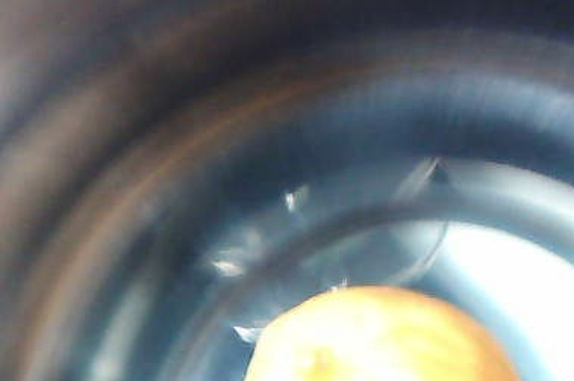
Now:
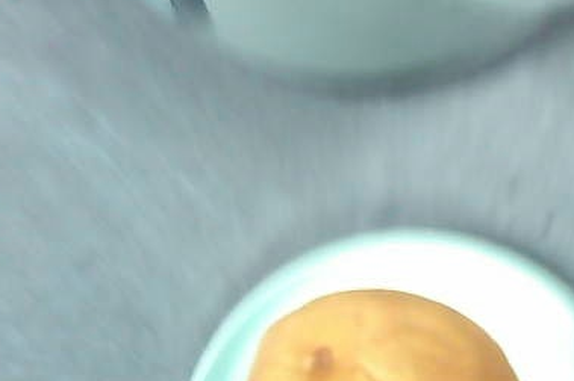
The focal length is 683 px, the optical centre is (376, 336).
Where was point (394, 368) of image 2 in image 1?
moved
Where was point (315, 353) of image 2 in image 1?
moved
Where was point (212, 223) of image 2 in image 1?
out of view
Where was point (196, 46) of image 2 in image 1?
out of view
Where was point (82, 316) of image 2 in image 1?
out of view
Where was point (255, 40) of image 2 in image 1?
out of view
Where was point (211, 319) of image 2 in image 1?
out of view
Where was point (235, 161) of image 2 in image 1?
out of view
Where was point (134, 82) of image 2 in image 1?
out of view
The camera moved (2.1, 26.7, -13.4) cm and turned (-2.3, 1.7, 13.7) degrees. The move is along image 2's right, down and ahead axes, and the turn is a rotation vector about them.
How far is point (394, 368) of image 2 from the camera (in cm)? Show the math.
Match in image 1: it moved, so can't triangulate
Estimated depth ≈ 10.3 cm
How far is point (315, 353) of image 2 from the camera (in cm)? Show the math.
Match in image 1: it moved, so can't triangulate
Estimated depth ≈ 10.6 cm
